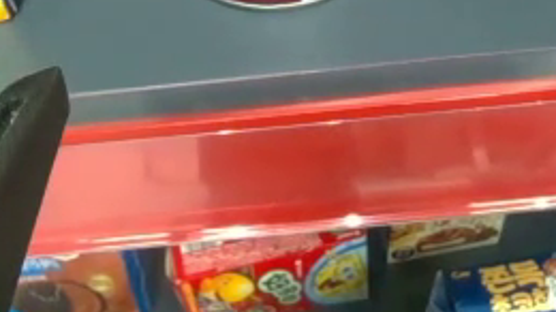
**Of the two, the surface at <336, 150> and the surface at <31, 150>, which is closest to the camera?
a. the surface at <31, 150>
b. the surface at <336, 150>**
a

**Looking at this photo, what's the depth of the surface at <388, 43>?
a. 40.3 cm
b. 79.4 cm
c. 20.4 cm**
c

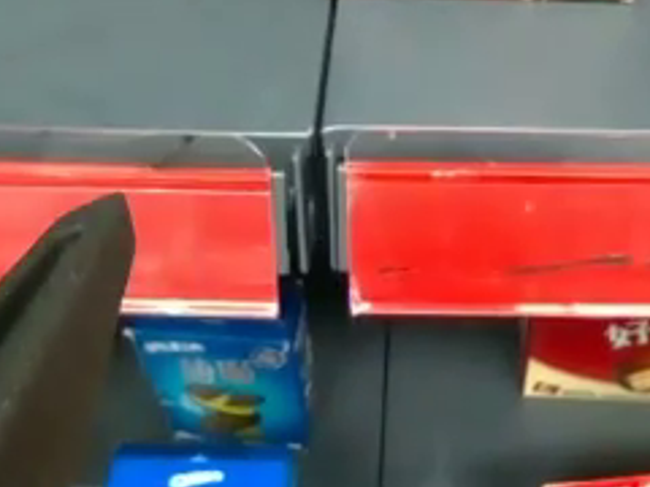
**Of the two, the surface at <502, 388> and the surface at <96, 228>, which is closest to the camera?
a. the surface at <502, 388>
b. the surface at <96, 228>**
b

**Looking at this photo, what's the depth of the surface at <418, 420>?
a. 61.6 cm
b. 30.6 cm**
a

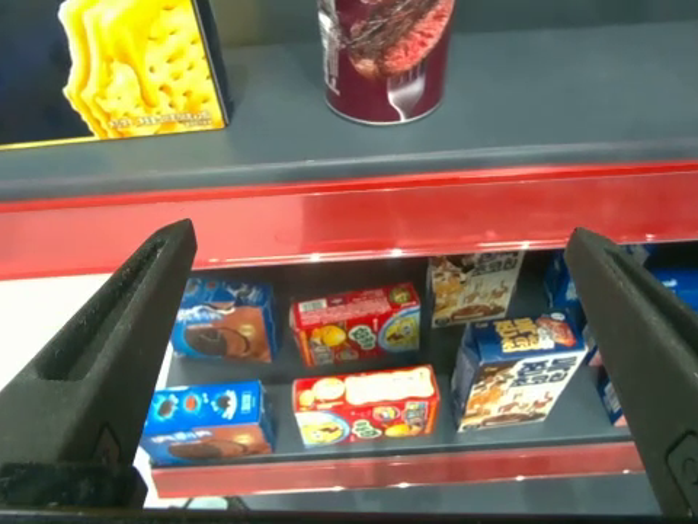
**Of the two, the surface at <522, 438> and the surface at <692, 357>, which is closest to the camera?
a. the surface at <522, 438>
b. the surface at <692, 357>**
b

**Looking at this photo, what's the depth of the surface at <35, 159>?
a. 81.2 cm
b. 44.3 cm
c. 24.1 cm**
c

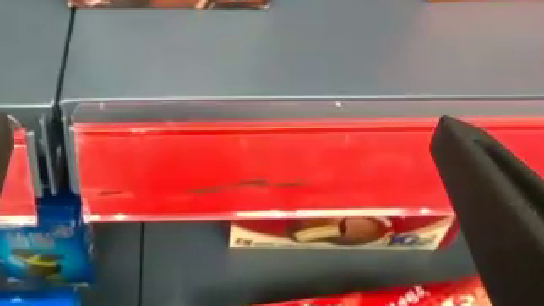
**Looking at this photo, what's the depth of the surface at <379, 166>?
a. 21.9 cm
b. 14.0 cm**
a

